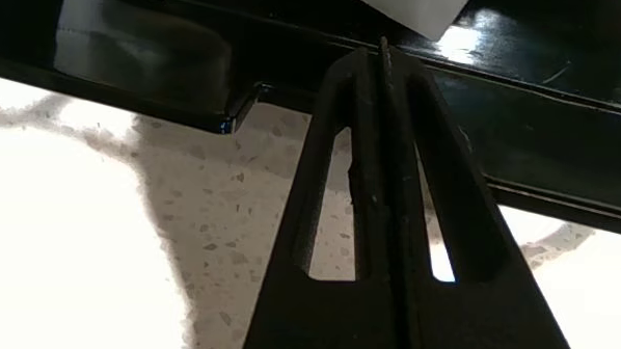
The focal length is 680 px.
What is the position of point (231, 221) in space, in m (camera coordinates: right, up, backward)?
(-0.023, -0.014, -0.202)

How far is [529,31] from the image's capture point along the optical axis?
14.9cm

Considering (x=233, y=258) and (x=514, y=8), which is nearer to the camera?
(x=514, y=8)

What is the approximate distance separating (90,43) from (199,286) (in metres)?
0.103

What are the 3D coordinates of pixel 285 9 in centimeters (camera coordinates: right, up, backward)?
(-0.6, 3.8, -15.2)

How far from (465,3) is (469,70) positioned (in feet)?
0.056

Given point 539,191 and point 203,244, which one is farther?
point 203,244

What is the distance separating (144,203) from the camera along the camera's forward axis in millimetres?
203

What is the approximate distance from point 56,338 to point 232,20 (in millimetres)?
145

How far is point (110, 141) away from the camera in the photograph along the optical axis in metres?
0.193

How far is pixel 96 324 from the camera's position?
0.234 m

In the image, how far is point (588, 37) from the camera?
0.486 ft

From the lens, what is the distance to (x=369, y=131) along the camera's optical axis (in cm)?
10.7

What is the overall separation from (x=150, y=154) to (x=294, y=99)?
7.3 centimetres

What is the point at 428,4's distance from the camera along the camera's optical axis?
139mm

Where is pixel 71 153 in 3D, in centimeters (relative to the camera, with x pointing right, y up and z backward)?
(-6.9, 0.6, -19.7)

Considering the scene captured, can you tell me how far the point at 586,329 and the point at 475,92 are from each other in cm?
9.6

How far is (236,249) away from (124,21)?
0.283 feet

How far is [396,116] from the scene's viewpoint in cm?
11.0

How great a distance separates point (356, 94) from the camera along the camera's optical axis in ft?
0.381
